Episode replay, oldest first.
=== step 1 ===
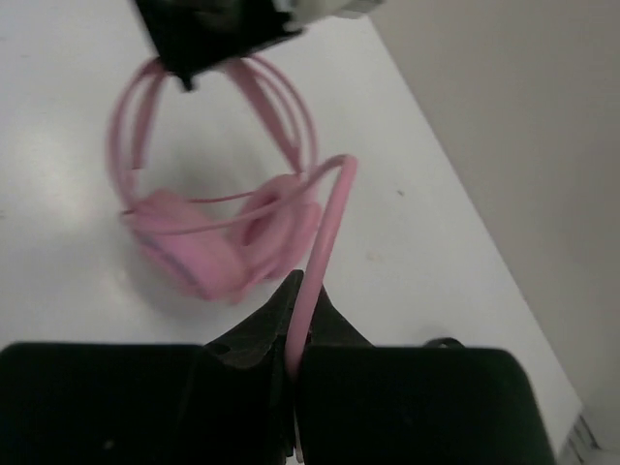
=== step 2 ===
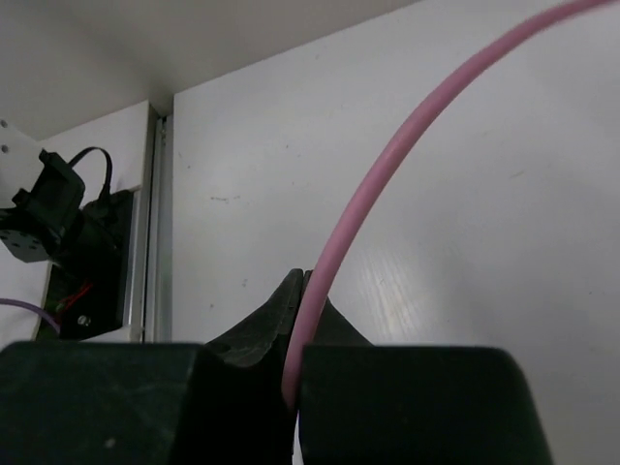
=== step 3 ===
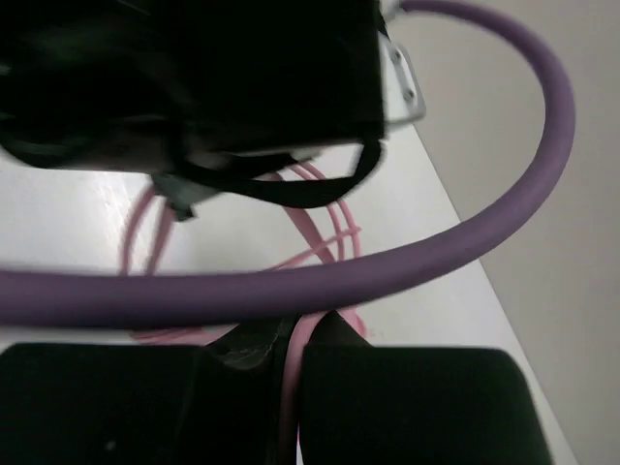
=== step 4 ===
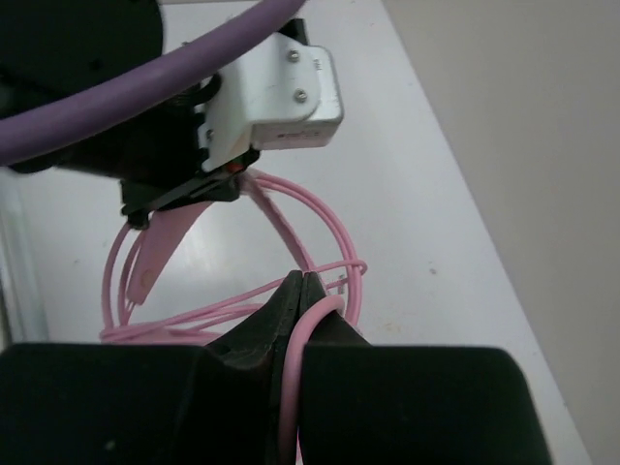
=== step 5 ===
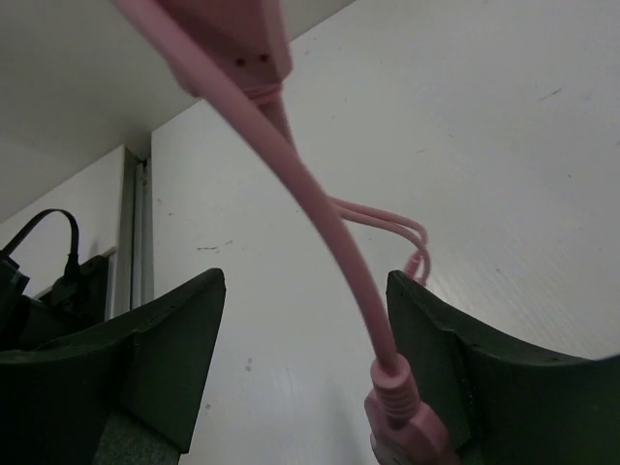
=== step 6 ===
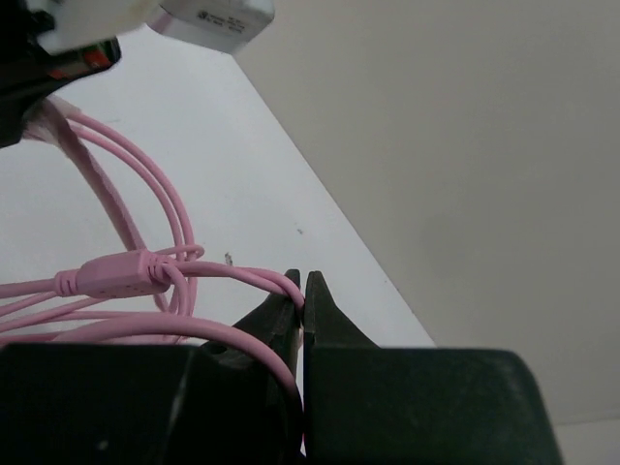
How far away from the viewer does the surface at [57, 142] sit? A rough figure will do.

19 cm

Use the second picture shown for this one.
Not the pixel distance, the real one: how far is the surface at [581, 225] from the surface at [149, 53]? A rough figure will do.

60 cm

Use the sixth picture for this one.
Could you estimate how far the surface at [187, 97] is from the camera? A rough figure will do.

60 cm

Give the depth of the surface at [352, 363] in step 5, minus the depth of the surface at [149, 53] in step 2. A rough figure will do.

-32 cm

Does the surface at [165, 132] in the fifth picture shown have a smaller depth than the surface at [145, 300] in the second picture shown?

No

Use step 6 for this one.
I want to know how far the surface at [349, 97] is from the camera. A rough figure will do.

67 cm

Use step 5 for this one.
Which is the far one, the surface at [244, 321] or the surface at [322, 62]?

The surface at [322, 62]

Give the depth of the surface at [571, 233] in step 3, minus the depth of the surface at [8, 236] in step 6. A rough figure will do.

17 cm

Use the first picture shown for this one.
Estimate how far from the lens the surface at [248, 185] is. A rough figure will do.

48 cm

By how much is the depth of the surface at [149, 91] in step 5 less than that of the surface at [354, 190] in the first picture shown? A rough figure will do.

7 cm

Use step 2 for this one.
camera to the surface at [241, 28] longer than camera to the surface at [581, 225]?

Yes

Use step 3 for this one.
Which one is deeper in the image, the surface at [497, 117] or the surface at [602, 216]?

The surface at [497, 117]

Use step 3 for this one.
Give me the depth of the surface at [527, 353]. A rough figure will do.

65 cm

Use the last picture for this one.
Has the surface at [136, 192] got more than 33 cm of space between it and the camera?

Yes

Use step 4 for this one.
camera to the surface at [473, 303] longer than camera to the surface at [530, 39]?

Yes

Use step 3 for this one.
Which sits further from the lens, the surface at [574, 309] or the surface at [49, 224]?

The surface at [574, 309]

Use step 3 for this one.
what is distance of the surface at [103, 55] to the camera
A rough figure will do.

8 cm

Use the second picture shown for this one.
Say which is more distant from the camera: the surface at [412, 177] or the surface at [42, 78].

The surface at [42, 78]

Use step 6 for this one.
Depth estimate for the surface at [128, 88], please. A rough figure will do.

53 cm

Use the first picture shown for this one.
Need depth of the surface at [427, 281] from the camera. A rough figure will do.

59 cm

